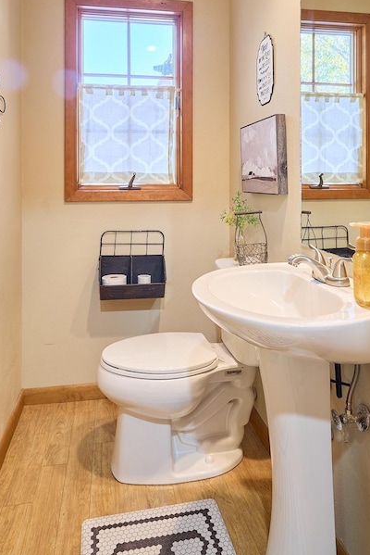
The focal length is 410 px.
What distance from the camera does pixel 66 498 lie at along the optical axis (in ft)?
5.79

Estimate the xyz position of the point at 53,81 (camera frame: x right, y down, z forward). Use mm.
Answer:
(-737, -1093, 2159)

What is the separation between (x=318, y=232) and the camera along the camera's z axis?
4.75ft

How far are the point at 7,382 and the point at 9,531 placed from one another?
0.65 meters

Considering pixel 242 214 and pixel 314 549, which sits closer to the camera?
pixel 314 549

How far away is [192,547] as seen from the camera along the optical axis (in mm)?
1545

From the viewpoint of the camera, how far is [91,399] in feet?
8.26

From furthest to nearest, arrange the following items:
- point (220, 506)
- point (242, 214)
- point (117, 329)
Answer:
point (117, 329) → point (242, 214) → point (220, 506)

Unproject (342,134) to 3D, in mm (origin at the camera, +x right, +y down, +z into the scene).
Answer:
(506, -460, 1286)

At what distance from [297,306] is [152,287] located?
106cm

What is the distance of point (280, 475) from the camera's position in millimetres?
1261

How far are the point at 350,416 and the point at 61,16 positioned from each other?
2.34m

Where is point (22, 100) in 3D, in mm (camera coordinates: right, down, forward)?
(-892, -971, 2130)

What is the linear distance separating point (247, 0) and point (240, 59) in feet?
0.95

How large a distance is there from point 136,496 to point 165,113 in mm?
1911

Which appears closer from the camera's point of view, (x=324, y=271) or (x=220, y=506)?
(x=324, y=271)

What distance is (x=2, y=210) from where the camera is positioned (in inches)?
71.2

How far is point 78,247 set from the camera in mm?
2357

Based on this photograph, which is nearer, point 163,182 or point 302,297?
point 302,297

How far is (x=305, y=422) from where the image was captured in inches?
46.8

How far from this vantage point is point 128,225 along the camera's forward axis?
2.38 m

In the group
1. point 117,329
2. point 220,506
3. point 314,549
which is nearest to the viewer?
point 314,549

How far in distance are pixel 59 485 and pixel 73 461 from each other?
156 millimetres
